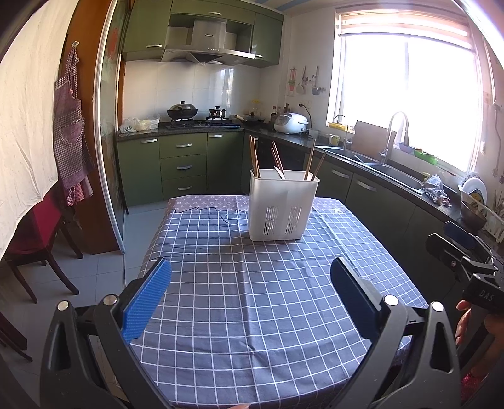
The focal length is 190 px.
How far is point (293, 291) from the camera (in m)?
0.330
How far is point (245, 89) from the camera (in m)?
2.211
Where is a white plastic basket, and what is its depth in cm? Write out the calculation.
Location: (280, 205)
Endpoints: (249, 204), (311, 207)
Span in pixels = √((311 - 249)² + (207 - 204)²) = 62 px
Physical span ≈ 14.1 cm
Depth = focal length · physical span / span in pixels = 190 · 14.1 / 62 = 43.2 cm
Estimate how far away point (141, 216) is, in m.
1.711
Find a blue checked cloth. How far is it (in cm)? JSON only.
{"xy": [249, 322], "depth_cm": 26.6}
